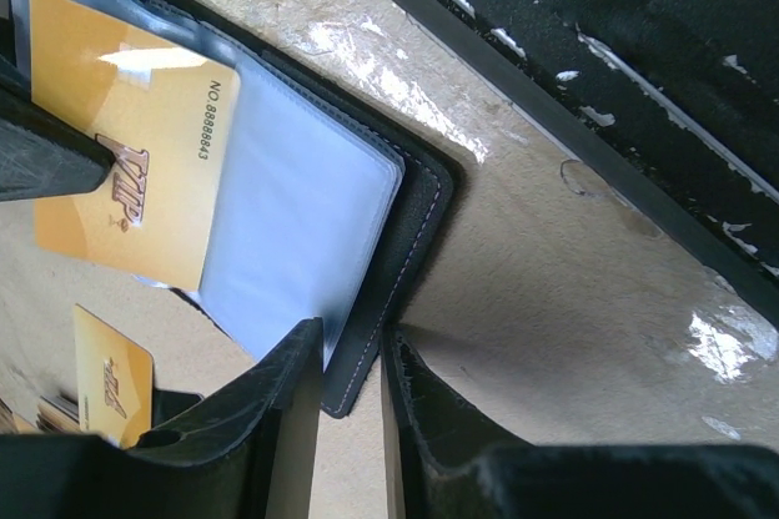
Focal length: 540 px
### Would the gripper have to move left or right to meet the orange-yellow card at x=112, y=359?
left

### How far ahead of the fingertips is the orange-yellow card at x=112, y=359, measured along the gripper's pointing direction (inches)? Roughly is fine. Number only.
2

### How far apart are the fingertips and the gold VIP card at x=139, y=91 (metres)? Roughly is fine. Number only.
0.09

